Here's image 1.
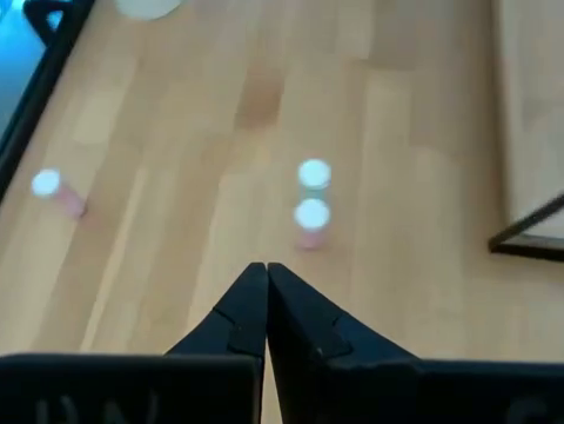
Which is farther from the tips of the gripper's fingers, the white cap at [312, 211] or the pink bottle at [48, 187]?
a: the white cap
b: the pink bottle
b
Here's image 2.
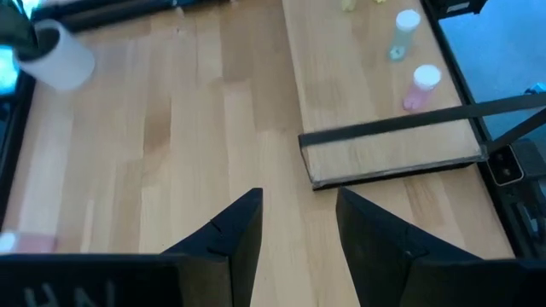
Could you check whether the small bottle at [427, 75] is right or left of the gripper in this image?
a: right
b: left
a
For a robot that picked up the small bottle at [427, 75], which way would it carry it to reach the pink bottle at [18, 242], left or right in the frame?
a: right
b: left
b
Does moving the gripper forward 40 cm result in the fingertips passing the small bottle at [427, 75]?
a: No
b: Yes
b
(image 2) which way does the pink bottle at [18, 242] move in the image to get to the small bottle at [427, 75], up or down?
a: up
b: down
a
